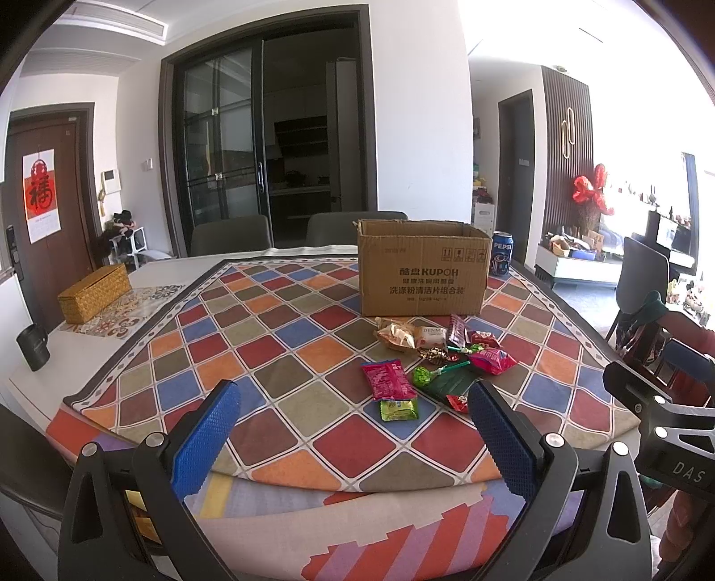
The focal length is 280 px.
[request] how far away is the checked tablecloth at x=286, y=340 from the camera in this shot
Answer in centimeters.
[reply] 44.3 cm.
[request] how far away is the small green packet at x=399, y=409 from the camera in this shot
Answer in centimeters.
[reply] 29.0 cm.
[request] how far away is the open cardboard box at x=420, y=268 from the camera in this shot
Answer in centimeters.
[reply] 44.4 cm.
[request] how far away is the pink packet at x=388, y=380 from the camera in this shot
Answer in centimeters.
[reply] 33.0 cm.
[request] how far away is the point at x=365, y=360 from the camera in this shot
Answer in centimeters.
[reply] 39.2 cm.
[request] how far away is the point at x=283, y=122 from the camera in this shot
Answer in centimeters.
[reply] 304.6 cm.
